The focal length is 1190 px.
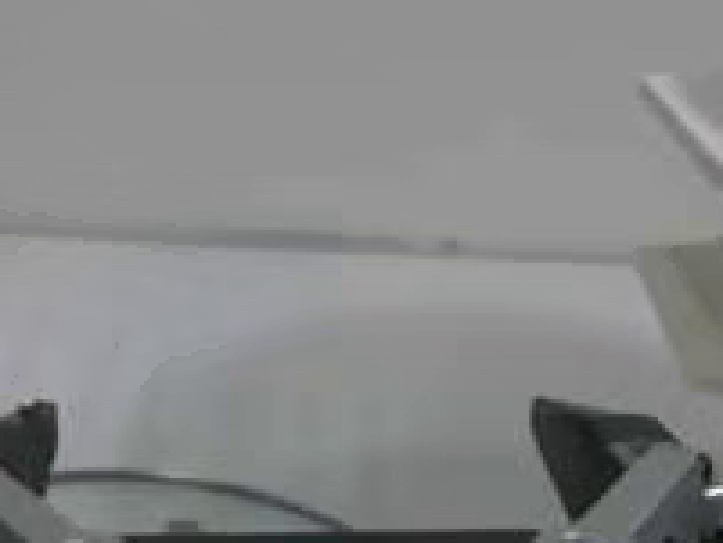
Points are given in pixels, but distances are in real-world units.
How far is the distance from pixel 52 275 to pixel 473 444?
0.840 ft

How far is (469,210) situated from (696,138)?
1.266 feet

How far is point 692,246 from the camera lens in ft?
1.274

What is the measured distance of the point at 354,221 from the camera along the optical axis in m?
0.701

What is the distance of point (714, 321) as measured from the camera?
347 mm

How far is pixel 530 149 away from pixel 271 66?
6.10 inches

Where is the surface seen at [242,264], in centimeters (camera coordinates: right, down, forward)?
(-6.9, -0.5, 67.3)

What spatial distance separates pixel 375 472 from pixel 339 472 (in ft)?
0.049

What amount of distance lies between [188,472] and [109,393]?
0.234ft

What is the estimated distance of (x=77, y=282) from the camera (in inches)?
25.22

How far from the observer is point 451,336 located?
2.015ft

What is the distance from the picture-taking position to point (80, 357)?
569 mm

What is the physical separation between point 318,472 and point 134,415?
8.9cm

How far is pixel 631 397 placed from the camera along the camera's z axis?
572 mm

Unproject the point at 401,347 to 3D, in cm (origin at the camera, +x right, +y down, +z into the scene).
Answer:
(1.8, 3.6, 59.9)

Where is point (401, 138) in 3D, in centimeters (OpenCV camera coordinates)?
(2.1, -7.7, 68.0)

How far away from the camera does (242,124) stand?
676 mm

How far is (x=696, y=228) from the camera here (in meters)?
0.706
